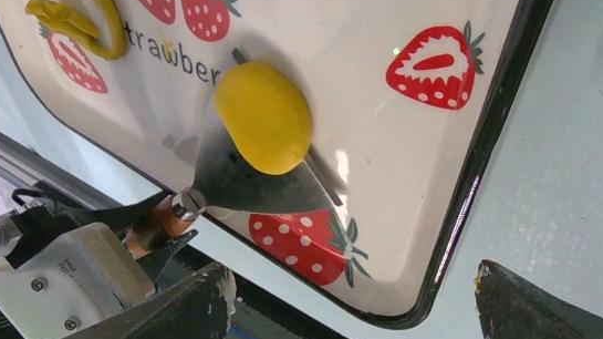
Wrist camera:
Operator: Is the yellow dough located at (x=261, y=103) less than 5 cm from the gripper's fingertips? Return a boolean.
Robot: false
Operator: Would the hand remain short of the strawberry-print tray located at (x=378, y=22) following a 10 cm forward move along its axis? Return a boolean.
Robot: false
